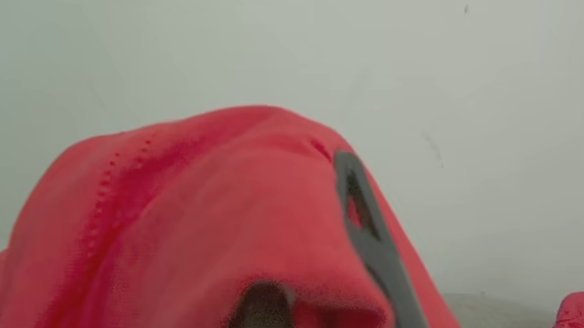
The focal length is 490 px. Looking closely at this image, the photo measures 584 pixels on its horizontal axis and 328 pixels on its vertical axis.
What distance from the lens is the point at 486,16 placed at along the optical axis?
50.2 cm

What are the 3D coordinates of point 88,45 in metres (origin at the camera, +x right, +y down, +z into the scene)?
(-0.255, -0.149, 0.610)

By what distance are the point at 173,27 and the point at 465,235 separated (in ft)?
1.463

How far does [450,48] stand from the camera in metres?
0.523

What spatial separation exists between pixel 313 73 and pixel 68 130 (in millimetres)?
342

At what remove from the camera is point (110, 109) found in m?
0.637

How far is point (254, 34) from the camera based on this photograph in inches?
22.16

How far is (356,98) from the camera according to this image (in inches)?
22.30

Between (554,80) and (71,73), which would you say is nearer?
(554,80)

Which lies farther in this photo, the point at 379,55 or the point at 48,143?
the point at 48,143

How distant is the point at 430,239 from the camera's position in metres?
0.616

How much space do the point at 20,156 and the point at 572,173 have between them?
28.63 inches

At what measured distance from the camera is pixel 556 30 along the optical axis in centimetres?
49.2

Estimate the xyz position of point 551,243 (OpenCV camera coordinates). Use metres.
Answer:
(0.324, 0.100, 0.585)

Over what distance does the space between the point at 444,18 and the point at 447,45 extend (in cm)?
3.1

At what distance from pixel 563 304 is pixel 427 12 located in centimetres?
32.3

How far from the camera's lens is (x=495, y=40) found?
509 mm

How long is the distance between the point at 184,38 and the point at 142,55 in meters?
0.061

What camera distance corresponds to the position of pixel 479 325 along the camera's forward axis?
1.451 ft

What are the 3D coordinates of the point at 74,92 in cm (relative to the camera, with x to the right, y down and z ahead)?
(-28.3, -9.4, 63.8)
